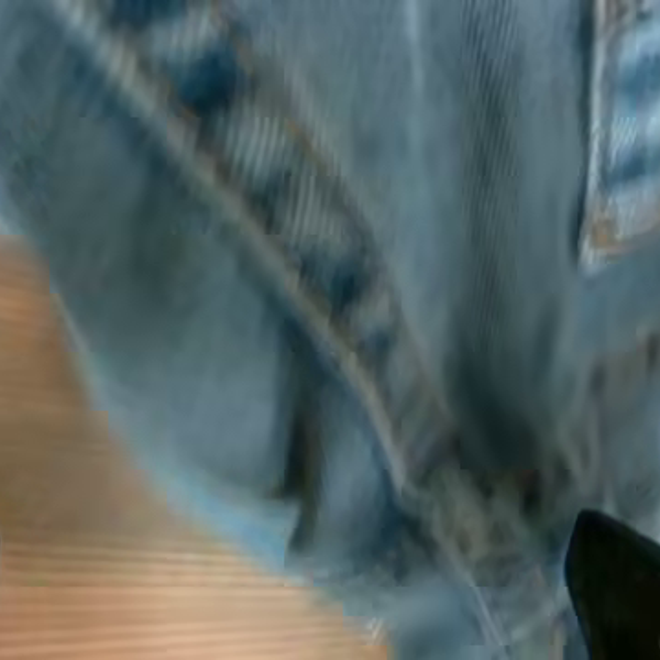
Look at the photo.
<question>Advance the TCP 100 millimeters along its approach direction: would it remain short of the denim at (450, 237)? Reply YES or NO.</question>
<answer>NO</answer>
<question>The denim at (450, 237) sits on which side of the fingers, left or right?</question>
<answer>right</answer>
